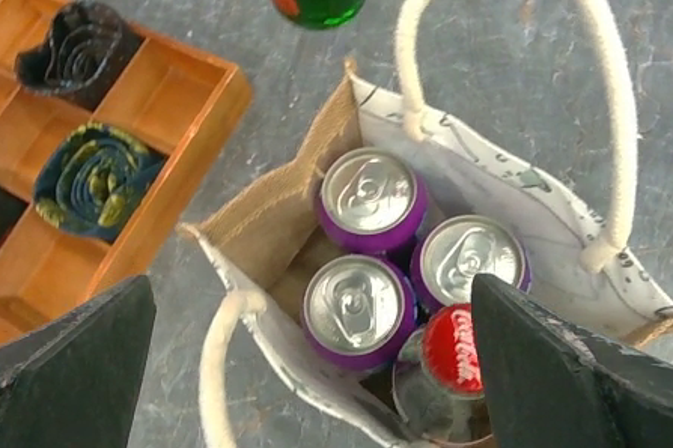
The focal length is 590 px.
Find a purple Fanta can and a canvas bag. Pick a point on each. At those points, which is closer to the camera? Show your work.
Purple Fanta can: pixel (360, 301), depth: about 31.6 cm
Canvas bag: pixel (264, 244), depth: about 35.8 cm
Comparison: 31.6 < 35.8
Closer: purple Fanta can
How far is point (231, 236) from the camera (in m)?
0.32
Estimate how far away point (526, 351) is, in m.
0.11
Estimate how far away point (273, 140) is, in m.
0.49
